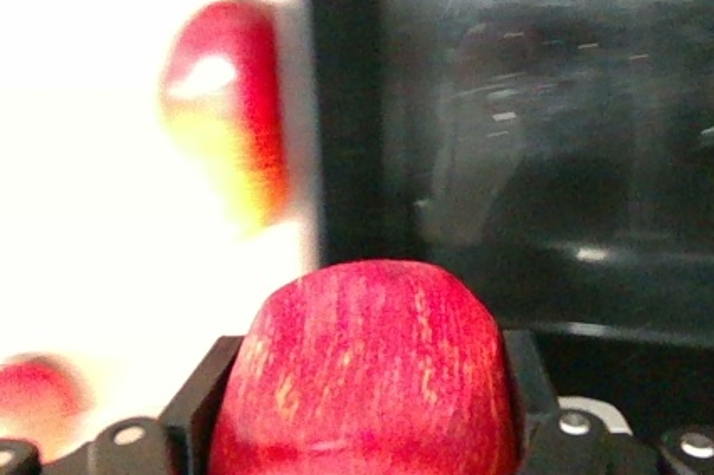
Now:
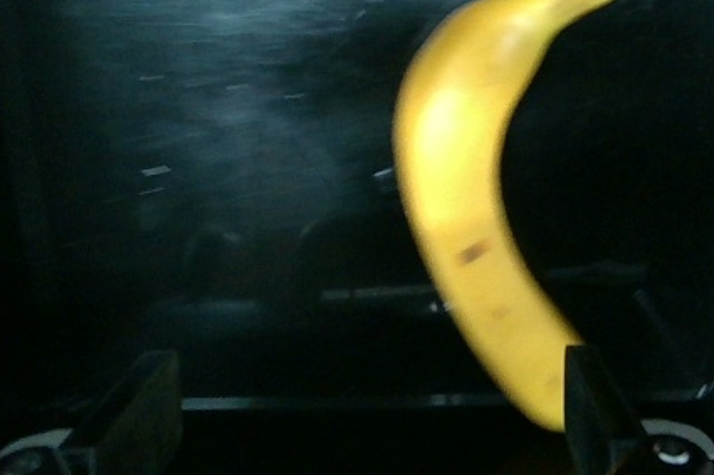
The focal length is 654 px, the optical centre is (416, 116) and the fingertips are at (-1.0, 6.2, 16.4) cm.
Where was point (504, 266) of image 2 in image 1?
out of view
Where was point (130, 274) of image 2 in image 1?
[470, 204]
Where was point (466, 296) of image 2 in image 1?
out of view
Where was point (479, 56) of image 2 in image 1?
out of view
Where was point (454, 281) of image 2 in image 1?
out of view
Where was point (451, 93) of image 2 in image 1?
out of view
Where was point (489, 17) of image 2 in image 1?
out of view
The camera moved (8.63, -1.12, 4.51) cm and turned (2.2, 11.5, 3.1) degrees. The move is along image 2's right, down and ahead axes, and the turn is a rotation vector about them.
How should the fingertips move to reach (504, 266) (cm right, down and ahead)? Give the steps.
Match in image 1: out of view, so can't triangulate
Estimated depth ≈ 24.1 cm
Right of the camera = (x - centre x) · depth / focal length = (504 - 416) · 24.1 / 654 = 3.2 cm
Down from the camera = (y - centre y) · depth / focal length = (266 - 116) · 24.1 / 654 = 5.5 cm
Offset = (right, down, depth) - fingertips = (3.2, 5.5, 24.1) - (-1.0, 6.2, 16.4) = (4.2, -0.7, 7.7) cm
Between the fingers? no
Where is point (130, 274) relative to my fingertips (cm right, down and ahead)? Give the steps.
Match in image 1: (470, 204)
Lens distortion: small
With the camera's turn undone = (470, 204) rotated by (-2.2, -11.5, -3.1) degrees = (344, 231)
Shift in x = 344 - 130 = 214 px
Pixels from centre = 344 - 416 = -72 px
Depth = (focal length · move right - pixels from centre · move ahead) / shift = (654 · 8.63 - (-72) · 4.51) / 214 = (5644.02 - (-324.72)) / 214 = 5968.74 / 214 = 27.9 cm
Right of the camera = (x - centre x) · depth / focal length = (130 - 416) · 27.9 / 654 = -12.2 cm
Down from the camera = (y - centre y) · depth / focal length = (274 - 116) · 27.9 / 654 = 6.7 cm
Offset = (right, down, depth) - fingertips = (-12.2, 6.7, 27.9) - (-1.0, 6.2, 16.4) = (-11.2, 0.5, 11.5) cm
Between the fingers? no
